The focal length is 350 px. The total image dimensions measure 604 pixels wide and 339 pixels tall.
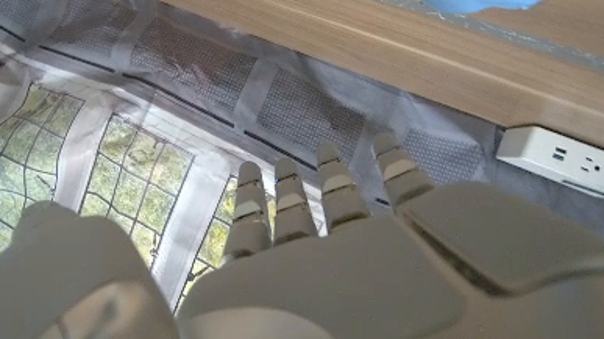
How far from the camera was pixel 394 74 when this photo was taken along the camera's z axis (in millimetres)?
528

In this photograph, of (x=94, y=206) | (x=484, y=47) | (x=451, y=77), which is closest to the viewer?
(x=484, y=47)

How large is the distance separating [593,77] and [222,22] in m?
0.484

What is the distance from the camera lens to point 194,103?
1.814ft

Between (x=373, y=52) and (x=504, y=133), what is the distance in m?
0.250

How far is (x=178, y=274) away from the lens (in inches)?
22.10

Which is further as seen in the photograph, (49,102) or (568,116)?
(49,102)

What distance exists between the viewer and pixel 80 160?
1.775 feet

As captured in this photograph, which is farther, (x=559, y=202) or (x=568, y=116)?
(x=559, y=202)

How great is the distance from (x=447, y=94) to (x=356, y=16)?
0.681 ft

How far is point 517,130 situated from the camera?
0.554 meters

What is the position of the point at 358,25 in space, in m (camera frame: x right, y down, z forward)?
(0.060, -0.150, 0.408)

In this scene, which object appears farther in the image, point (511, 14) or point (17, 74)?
point (17, 74)

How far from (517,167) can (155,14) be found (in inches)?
25.00

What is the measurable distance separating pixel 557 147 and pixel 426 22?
290mm

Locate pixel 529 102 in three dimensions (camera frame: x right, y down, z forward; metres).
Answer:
(0.254, -0.072, 0.450)

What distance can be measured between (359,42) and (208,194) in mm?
306

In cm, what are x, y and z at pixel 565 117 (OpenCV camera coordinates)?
(29.7, -5.6, 46.1)

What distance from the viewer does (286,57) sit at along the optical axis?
589 mm

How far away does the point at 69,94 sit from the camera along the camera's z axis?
565 mm

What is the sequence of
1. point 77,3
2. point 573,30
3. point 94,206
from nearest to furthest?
1. point 573,30
2. point 94,206
3. point 77,3

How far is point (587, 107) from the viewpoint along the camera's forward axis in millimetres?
409

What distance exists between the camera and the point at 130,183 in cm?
54.5
